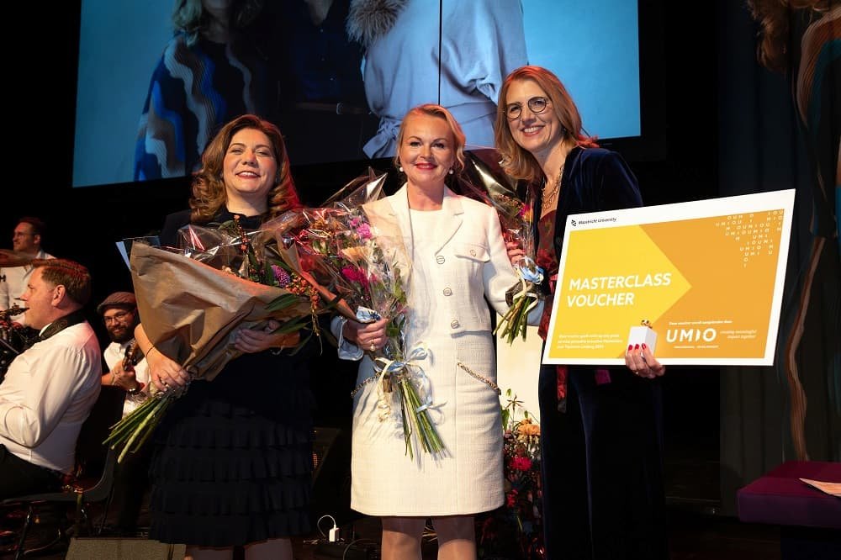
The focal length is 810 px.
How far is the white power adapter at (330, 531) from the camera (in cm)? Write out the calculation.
Edge pixels: (329, 514), (329, 543)
Actual size: about 14.3 cm
Apparent size = 543 - 514 = 29 px
Depth = focal length * actual size / apparent size = 810 * 14.3 / 29 = 399.4 cm
